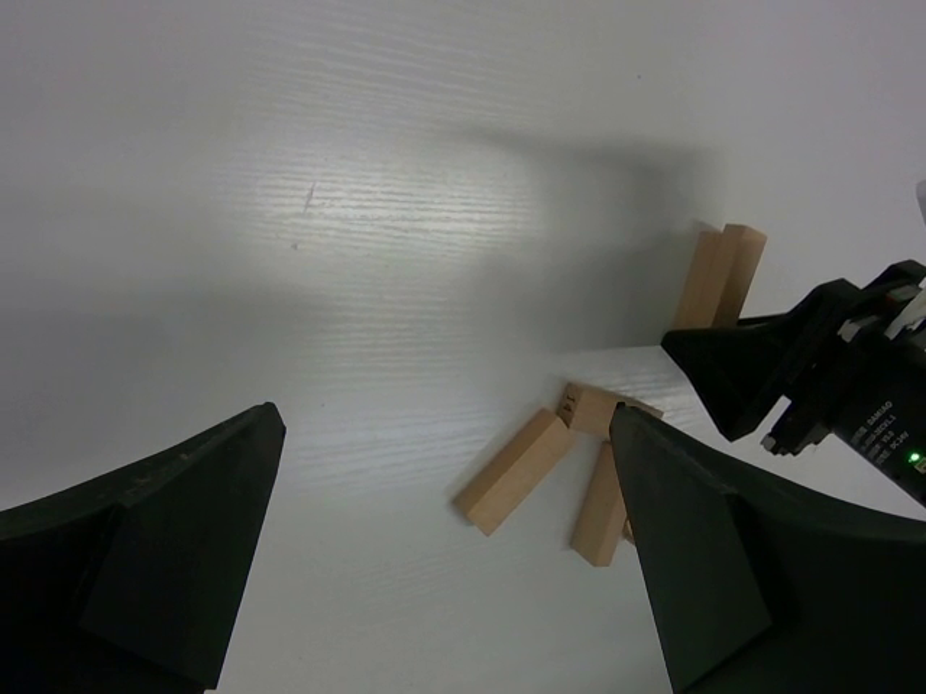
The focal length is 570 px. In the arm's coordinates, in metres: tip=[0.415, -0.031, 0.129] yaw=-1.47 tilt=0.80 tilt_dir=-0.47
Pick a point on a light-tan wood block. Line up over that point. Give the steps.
Light-tan wood block: at (596, 534)
Where the gripper would land: (321, 337)
Offset right in the image ≈ 0.162 m
Offset up in the image ≈ -0.143 m
Image right, in the arm's axes = (cos(yaw), sin(yaw)) = (cos(-1.47), sin(-1.47)) = (0.101, -0.995)
Image up, in the arm's axes = (-sin(yaw), cos(yaw)) = (0.995, 0.101)
Move = offset right × image right + offset up × image up = 0.162 × (0.101, -0.995) + (-0.143) × (0.995, 0.101) = (-0.126, -0.176) m
New position = tip + move = (0.415, -0.031) + (-0.126, -0.176) = (0.289, -0.207) m
Distance to move = √((-0.126)² + (-0.176)²) = 0.216 m
Lined up to begin with (within 0.02 m)? 0.216 ≥ 0.02, so no
